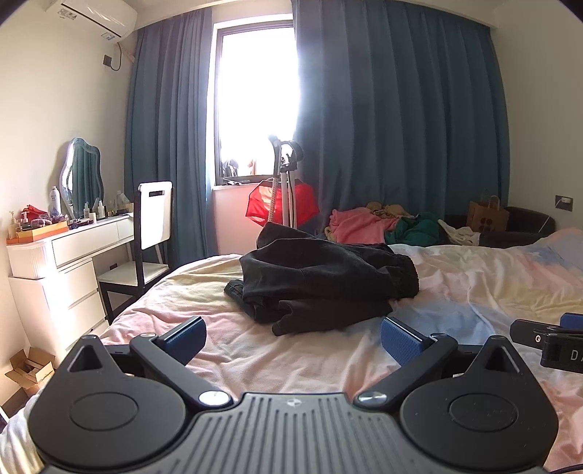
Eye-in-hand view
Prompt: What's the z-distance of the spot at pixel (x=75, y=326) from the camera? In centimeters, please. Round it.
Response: The spot at pixel (x=75, y=326) sits about 103 centimeters away.

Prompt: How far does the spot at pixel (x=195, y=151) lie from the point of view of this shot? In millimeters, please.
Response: The spot at pixel (x=195, y=151) sits about 1880 millimeters away.

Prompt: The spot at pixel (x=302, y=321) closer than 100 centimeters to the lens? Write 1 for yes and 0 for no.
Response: 1

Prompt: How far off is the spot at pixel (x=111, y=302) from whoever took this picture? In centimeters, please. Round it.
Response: About 171 centimeters.

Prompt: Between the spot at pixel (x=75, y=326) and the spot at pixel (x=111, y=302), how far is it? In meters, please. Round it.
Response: Somewhere around 0.73 meters.

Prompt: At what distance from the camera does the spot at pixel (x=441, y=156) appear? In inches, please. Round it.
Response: Estimated at 69 inches.

